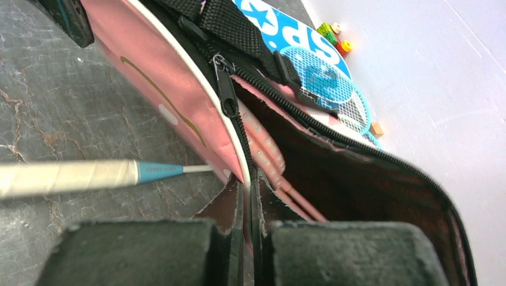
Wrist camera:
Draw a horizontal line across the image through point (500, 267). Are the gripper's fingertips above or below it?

The gripper's fingertips appear above point (500, 267) in the image.

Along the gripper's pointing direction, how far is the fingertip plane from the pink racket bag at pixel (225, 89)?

0.6 in from the fingertips.

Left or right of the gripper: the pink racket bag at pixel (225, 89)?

Left, judging by the image.

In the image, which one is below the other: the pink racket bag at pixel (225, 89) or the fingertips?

The fingertips appear below the pink racket bag at pixel (225, 89) in the image.

